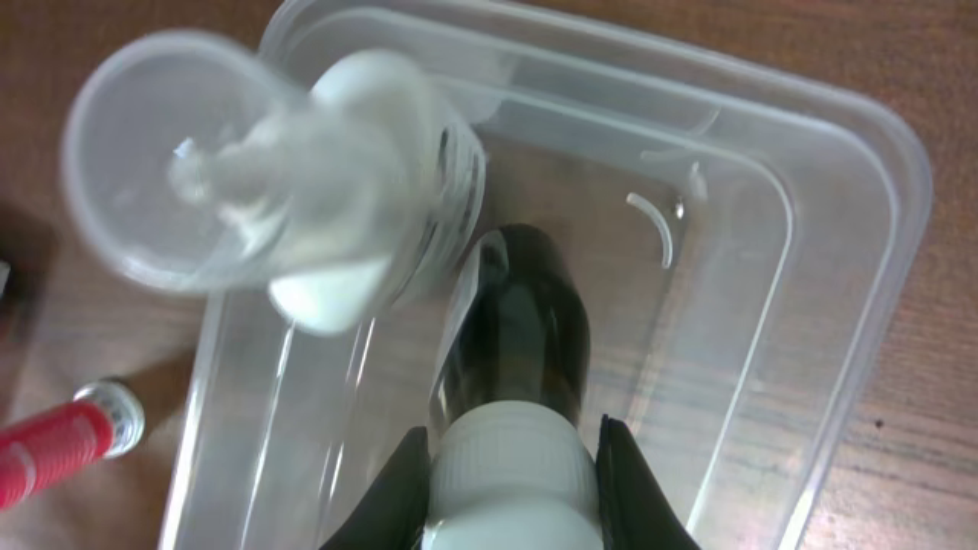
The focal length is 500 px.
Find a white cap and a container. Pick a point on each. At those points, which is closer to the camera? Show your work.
White cap: at (514, 482), depth ≈ 7.1 cm
Container: at (738, 287), depth ≈ 19.1 cm
Compare the depths: 7.1 < 19.1
Closer to the camera: white cap
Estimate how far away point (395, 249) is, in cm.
10.2
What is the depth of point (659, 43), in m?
0.18
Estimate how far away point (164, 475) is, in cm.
22.9
